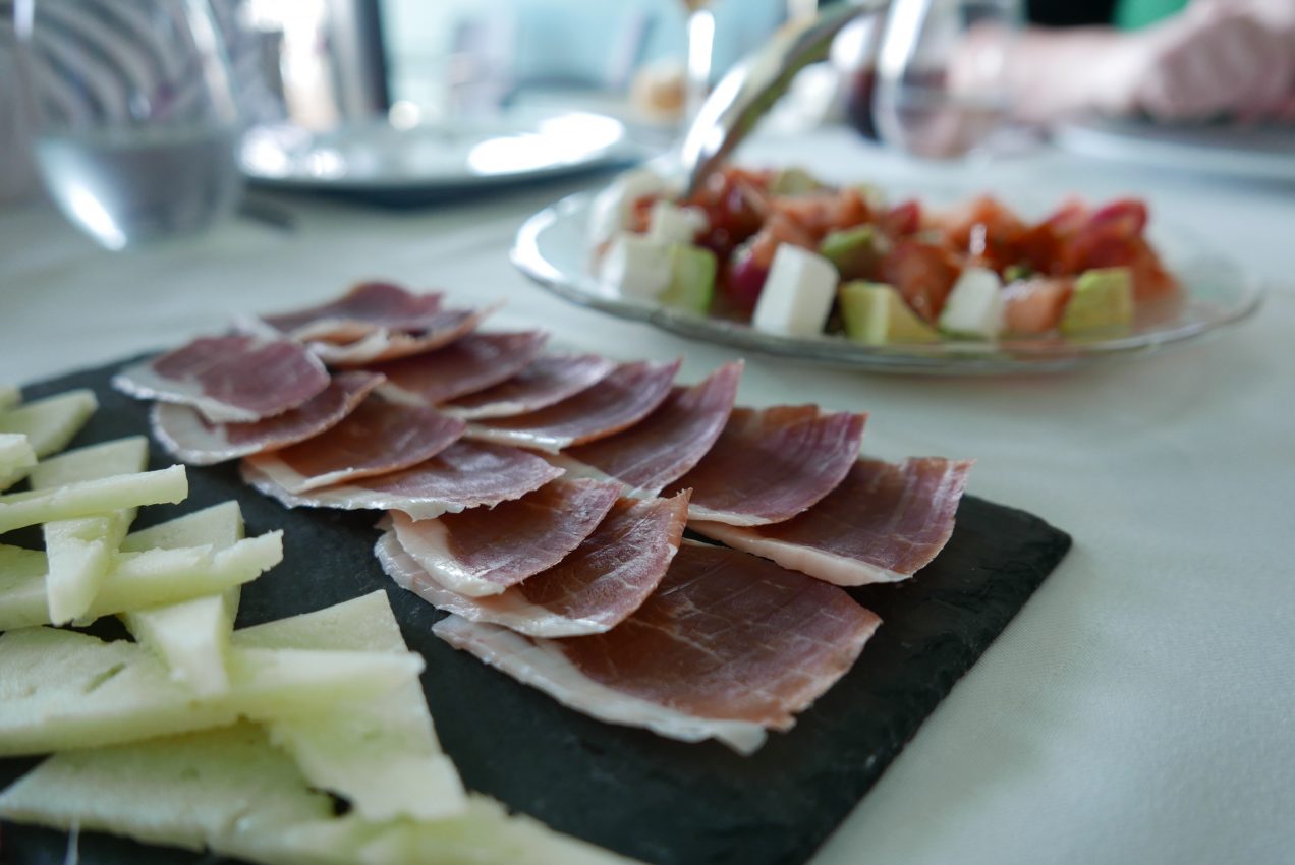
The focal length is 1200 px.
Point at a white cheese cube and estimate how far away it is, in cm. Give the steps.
Location: (796, 293)
Edges: (781, 333), (813, 252)
Size in pixels = sqrt((813 - 781)^2 + (333 - 252)^2) = 87 px
Physical size ≈ 2.4 cm
Distance = focal length * physical size / size in pixels = 1200 * 2.4 / 87 = 33.1 cm
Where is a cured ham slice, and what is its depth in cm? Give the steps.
Location: (696, 651)
Edges: (444, 640), (876, 628)
Size in pixels = sqrt((876 - 444)^2 + (640 - 628)^2) = 432 px
Physical size ≈ 8.0 cm
Distance = focal length * physical size / size in pixels = 1200 * 8.0 / 432 = 22.2 cm
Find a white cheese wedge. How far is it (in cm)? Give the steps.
Location: (370, 731)
Edges: (304, 614), (421, 818)
Size in pixels = sqrt((421 - 304)^2 + (818 - 614)^2) = 235 px
Physical size ≈ 4.0 cm
Distance = focal length * physical size / size in pixels = 1200 * 4.0 / 235 = 20.4 cm
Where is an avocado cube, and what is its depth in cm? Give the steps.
Location: (881, 316)
Edges: (839, 298), (938, 341)
Size in pixels = sqrt((938 - 839)^2 + (341 - 298)^2) = 108 px
Physical size ≈ 3.0 cm
Distance = focal length * physical size / size in pixels = 1200 * 3.0 / 108 = 33.3 cm
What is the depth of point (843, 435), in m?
0.278
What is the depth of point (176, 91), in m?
0.432
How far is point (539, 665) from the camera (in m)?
0.221
